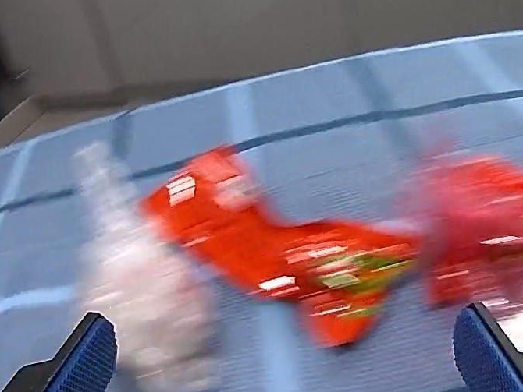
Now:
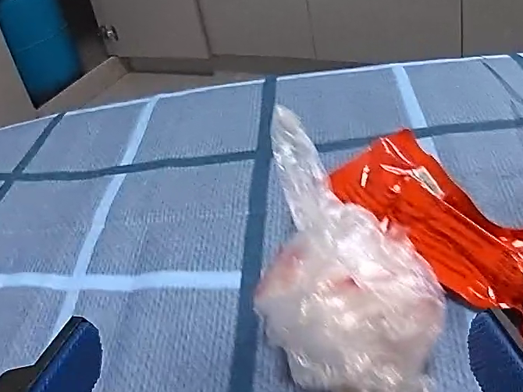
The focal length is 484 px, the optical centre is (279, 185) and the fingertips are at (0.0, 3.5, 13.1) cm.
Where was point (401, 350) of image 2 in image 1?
[171, 337]
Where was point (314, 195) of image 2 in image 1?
[110, 217]
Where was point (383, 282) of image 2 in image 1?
[156, 281]
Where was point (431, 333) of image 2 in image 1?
[198, 322]
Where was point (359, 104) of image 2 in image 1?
[194, 126]
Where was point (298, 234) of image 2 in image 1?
[98, 251]
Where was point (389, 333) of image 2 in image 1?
[161, 324]
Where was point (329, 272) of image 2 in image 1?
[115, 278]
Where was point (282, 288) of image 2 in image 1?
[88, 296]
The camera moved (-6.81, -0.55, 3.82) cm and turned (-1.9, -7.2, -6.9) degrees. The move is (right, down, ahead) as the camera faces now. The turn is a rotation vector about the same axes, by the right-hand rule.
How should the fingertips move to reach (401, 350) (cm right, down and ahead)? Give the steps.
Same point in image 1: (171, 337)
Lens distortion: too large to triangulate
Estimated depth ≈ 14.2 cm
Right of the camera ≈ 3.8 cm
Down from the camera ≈ 5.2 cm
From the fingertips = (right, down, depth) − fingertips = (3.8, 5.2, 14.2) − (0.0, 3.5, 13.1) = (3.8, 1.7, 1.1) cm
Between the fingers? no
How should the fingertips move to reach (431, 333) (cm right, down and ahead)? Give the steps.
Same point in image 1: (198, 322)
Lens distortion: too large to triangulate
Estimated depth ≈ 14.6 cm
Right of the camera ≈ 4.9 cm
Down from the camera ≈ 4.8 cm
From the fingertips = (right, down, depth) − fingertips = (4.9, 4.8, 14.6) − (0.0, 3.5, 13.1) = (4.9, 1.3, 1.5) cm
Between the fingers? maybe
